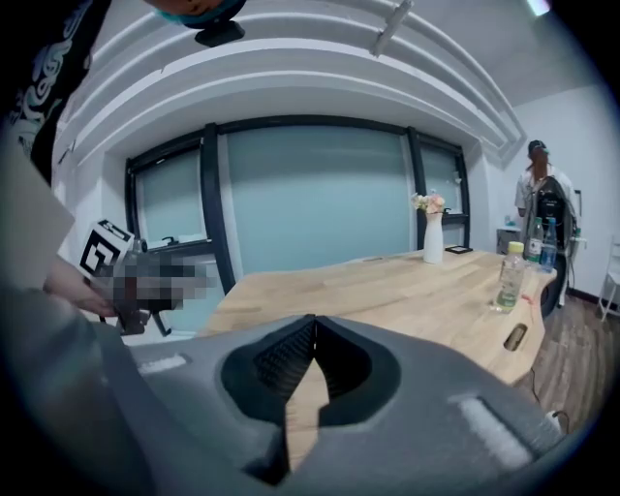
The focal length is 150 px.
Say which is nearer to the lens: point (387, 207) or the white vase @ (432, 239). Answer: the white vase @ (432, 239)
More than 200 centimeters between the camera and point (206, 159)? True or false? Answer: false
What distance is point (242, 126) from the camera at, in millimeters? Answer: about 876 millimeters
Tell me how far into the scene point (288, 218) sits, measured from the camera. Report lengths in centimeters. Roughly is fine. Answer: about 109 centimeters
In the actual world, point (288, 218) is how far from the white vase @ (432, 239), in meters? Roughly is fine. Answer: about 0.91 meters
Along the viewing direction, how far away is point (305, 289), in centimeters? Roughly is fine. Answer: about 51 centimeters
